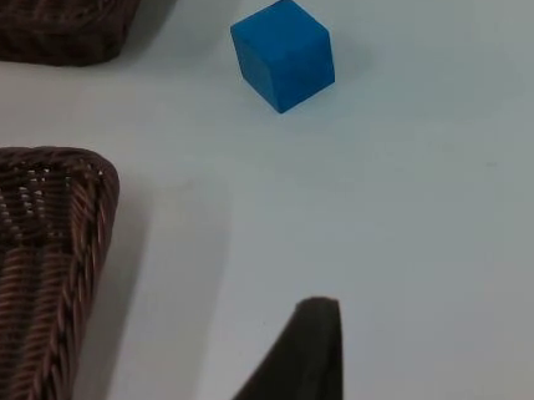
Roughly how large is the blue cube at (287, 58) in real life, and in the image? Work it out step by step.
Real span ≈ 6.7 cm
Edges: (262, 10), (308, 98)
Span in pixels = √((308 - 262)² + (98 - 10)²) = 99 px
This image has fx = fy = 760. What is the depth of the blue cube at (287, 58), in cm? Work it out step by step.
Distance from the camera = focal length · real span / span in pixels = 760 · 6.7 / 99 = 51.4 cm
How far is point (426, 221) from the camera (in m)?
0.462
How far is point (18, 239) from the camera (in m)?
0.451
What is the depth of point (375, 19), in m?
0.586
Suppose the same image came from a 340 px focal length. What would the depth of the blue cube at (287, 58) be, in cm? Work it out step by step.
Distance from the camera = focal length · real span / span in pixels = 340 · 6.7 / 99 = 23.0 cm
